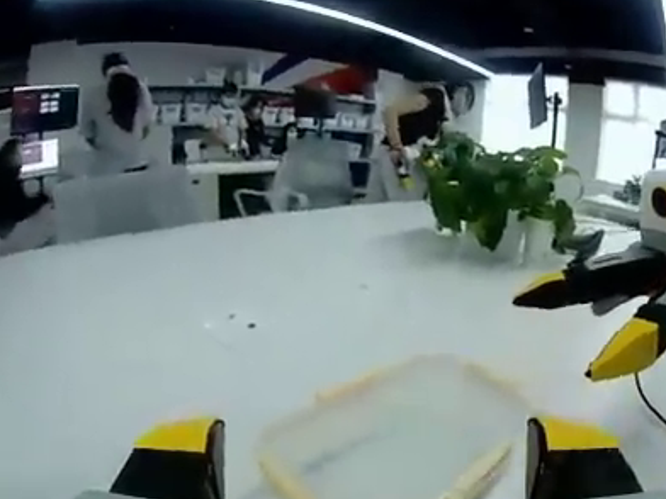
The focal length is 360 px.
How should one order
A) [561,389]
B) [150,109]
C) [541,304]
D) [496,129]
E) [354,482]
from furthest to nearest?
[496,129], [150,109], [561,389], [541,304], [354,482]

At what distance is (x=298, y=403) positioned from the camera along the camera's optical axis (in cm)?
32.3

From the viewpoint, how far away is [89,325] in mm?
424

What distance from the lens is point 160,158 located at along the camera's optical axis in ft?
9.412

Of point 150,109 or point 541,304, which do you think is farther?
point 150,109

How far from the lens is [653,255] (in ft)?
0.673

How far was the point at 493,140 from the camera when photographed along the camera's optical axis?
505.8 centimetres

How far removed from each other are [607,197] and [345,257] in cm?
404.0

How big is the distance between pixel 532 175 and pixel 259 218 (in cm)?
76.6

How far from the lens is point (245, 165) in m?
3.171

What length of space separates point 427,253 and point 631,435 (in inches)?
23.50

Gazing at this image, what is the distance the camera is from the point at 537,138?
4.528 m

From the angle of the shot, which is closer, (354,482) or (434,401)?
(354,482)

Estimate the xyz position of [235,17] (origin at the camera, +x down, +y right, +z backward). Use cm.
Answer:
(-311.2, -145.9, -406.4)

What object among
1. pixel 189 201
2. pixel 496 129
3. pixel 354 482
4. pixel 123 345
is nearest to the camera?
pixel 354 482

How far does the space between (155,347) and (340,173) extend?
2.607 metres

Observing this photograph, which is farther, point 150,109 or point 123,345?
point 150,109

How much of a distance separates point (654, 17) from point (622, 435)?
168.66 inches

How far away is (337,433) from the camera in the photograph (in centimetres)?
28.4

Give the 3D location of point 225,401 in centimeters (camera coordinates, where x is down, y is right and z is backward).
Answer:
(14.4, -10.9, -31.7)

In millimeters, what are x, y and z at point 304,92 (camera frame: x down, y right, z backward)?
(-1912, -394, -4134)

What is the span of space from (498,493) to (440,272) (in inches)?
19.47

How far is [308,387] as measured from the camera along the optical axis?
1.134 feet
